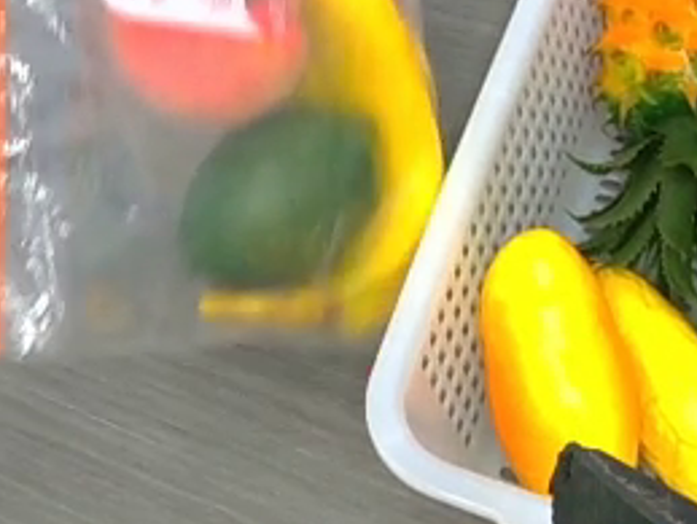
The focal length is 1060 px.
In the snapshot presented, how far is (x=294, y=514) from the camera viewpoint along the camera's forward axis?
474 millimetres

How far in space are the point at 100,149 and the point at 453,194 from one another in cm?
15.3

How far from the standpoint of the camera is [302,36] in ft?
1.275

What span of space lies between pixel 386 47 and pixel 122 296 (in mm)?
151

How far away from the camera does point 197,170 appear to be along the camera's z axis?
0.359 metres

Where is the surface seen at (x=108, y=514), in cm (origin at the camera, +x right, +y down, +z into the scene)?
(-11.3, 11.9, 48.3)

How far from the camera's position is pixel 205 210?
0.361 meters

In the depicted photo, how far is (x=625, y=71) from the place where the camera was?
488mm

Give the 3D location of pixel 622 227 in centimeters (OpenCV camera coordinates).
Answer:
(11.9, -1.4, 47.6)

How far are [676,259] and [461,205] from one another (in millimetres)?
102

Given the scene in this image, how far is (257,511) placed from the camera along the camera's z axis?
477mm

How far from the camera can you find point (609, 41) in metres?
0.496

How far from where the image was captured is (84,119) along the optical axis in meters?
0.329

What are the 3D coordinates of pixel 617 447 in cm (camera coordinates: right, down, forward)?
(10.3, 7.2, 41.1)

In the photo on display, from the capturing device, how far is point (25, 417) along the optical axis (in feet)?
1.682

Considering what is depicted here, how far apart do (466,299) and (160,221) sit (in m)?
0.145
